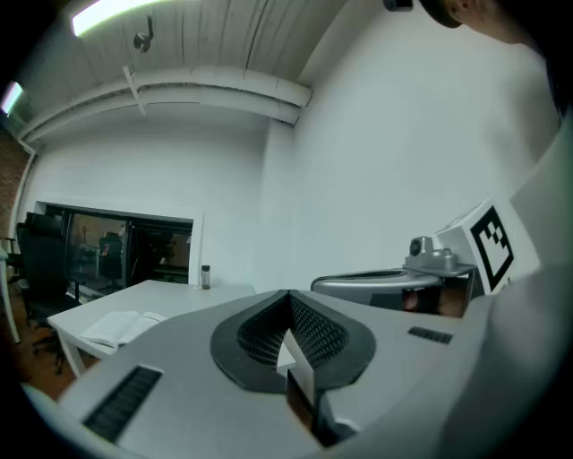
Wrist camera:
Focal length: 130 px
1. Where in the image do you see the bottle, and how far from the camera (in inches)?
(207, 277), 39.0 inches
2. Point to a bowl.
not in the image
3. How do the table located at (180, 297) and the spot at (168, 177) compare, which is closer to the camera?
table located at (180, 297)
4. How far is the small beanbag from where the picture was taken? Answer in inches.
no small beanbag in view
